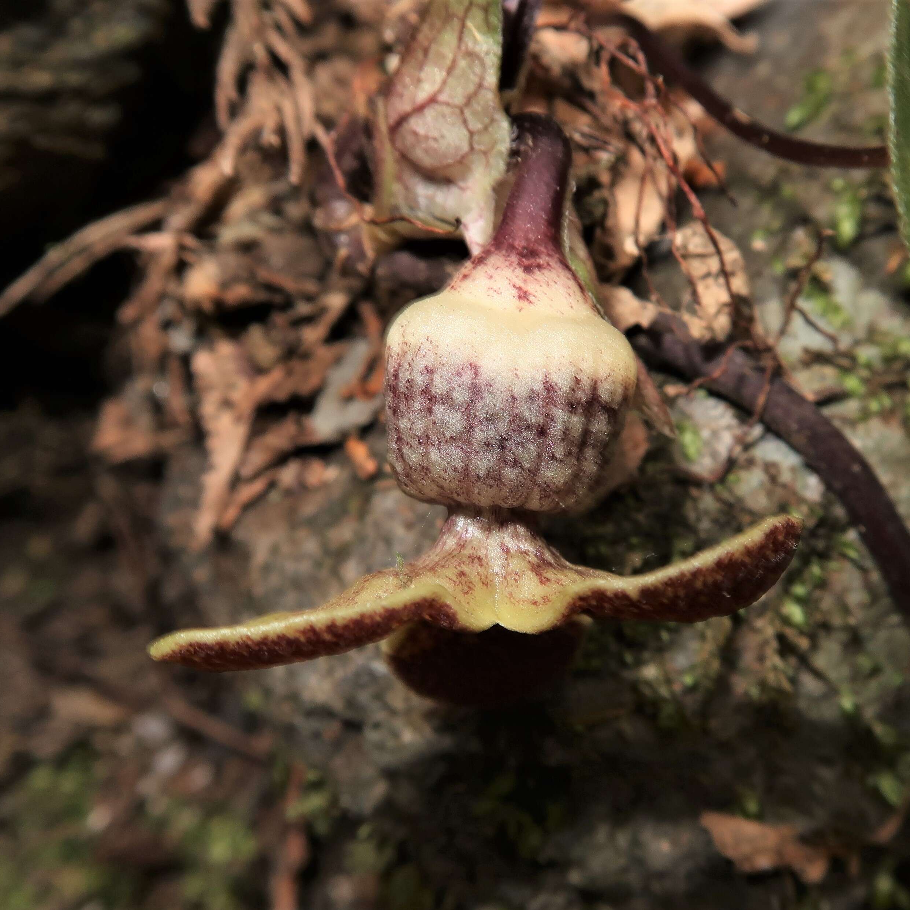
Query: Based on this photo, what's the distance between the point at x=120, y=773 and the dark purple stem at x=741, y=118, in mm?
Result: about 86 millimetres
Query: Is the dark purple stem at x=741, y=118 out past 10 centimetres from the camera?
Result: no
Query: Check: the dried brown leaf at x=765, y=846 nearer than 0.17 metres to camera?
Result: yes
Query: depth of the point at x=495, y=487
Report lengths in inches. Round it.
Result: about 2 inches
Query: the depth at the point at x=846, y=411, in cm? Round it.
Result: about 7 centimetres
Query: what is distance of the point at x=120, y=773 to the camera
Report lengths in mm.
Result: about 106 millimetres
